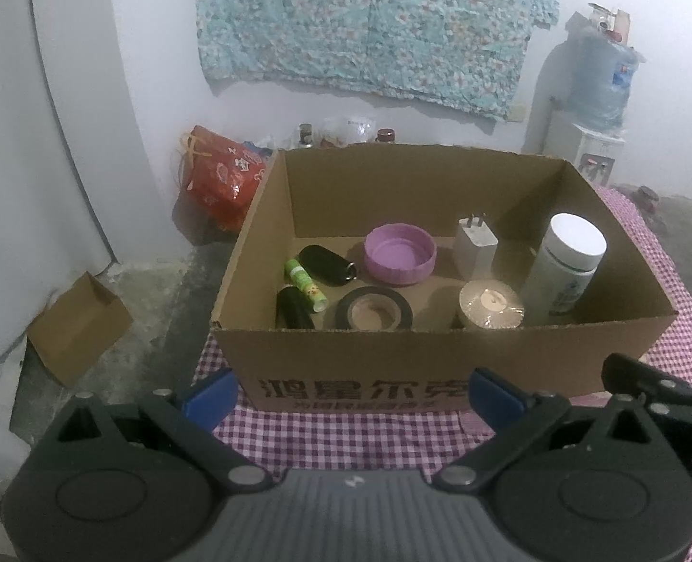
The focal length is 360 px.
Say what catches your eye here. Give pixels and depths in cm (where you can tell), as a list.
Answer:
- black oval case (326,265): 44.6 cm
- white plug adapter (476,247): 41.0 cm
- round clear-wrapped disc (491,303)
- small green tube (305,285): 42.3 cm
- dark cylinder (293,308): 39.4 cm
- red bag (221,177): 99.5 cm

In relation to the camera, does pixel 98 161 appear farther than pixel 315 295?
Yes

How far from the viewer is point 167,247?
112.2 cm

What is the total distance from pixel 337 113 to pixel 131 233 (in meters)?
0.975

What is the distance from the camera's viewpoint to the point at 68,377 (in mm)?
790

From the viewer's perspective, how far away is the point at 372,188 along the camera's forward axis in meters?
0.446

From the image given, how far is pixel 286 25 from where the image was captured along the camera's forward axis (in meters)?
1.126

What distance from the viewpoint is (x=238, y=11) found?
106.0 cm

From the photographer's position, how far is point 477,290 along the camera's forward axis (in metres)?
0.365

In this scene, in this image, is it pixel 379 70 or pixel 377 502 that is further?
pixel 379 70

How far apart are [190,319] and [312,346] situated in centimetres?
85.5

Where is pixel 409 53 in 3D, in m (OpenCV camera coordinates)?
(0.260, -0.929, 1.225)

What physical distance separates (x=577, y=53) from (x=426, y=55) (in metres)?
0.688

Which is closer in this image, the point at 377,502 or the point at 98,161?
the point at 377,502

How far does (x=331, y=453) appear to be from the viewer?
285 mm

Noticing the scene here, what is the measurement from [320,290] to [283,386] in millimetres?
180

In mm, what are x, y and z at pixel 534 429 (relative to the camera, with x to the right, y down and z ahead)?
(47, 37, 74)

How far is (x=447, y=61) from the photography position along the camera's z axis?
4.035ft
